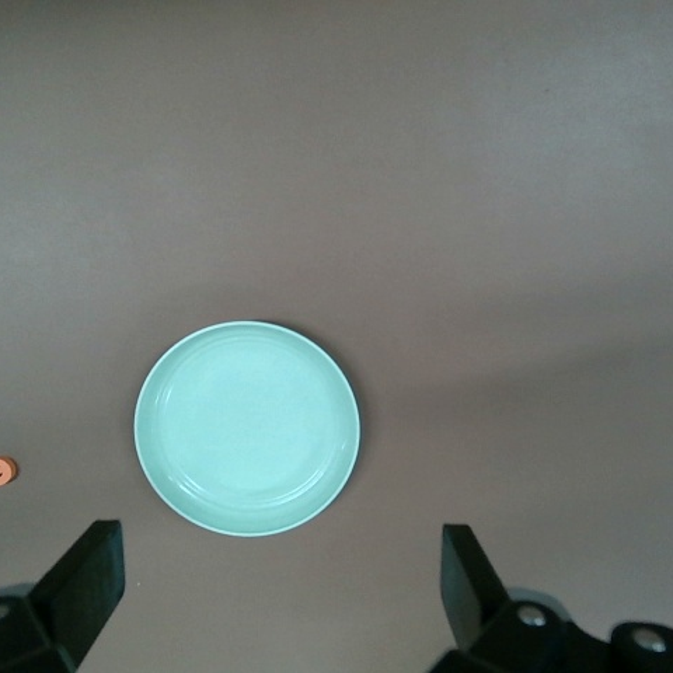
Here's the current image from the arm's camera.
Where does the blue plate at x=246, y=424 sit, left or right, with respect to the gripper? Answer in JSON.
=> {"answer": "left"}
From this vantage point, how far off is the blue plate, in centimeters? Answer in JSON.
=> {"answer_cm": 49.6}
